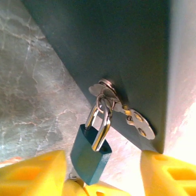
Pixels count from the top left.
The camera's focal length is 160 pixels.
How far from the camera would you say the small teal padlock at pixel (x=90, y=157) is?
a. 0.04 meters
b. 0.06 meters
c. 0.02 meters
d. 0.09 meters
d. 0.09 meters

